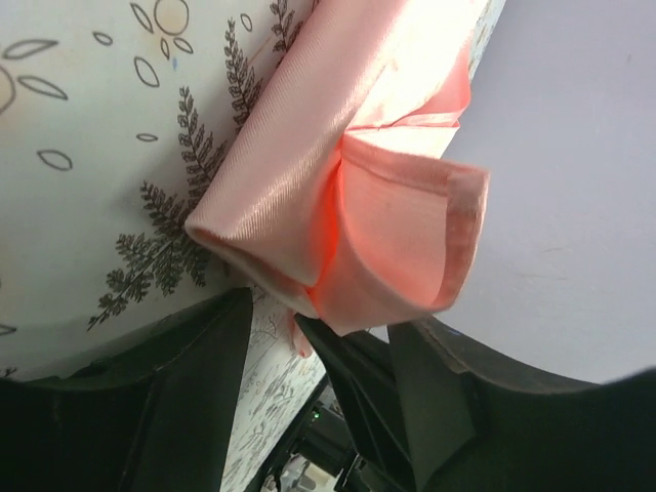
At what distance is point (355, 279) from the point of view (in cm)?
12.0

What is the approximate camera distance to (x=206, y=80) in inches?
3.34

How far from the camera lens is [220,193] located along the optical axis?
0.092 metres

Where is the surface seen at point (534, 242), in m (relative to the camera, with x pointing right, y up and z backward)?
(0.307, 0.011, -0.571)

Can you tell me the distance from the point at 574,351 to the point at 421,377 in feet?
2.059

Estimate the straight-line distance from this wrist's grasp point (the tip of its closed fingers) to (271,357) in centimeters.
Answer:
9.8

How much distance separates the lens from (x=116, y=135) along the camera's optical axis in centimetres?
7.1

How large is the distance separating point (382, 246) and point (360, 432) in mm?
120

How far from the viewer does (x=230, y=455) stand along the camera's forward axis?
25.1 cm

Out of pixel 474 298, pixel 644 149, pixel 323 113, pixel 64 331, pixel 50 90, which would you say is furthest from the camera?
pixel 474 298

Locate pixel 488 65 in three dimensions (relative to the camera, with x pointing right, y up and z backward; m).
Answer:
(0.217, 0.238, -0.513)

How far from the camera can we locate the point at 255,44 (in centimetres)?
9.4

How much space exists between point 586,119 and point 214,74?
1.826ft

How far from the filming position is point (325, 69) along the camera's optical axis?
4.02 inches

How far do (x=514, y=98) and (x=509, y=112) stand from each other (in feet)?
0.055

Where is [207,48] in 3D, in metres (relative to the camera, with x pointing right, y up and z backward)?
(-0.023, 0.041, -0.081)

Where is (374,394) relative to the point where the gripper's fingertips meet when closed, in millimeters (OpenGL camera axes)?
(23, -39, -9)

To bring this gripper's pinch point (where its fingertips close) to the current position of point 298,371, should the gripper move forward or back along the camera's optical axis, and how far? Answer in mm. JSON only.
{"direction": "forward", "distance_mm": 183}

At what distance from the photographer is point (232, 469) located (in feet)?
0.891

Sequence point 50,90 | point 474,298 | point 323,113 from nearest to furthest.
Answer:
point 50,90 → point 323,113 → point 474,298

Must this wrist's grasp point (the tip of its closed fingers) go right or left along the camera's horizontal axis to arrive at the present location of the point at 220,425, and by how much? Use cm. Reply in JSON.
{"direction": "left", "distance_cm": 2.6}

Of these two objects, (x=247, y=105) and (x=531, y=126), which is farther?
(x=531, y=126)

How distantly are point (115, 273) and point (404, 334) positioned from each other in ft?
0.255

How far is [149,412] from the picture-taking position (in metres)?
0.065

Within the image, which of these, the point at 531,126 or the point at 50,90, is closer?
the point at 50,90

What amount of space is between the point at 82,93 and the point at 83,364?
0.197ft
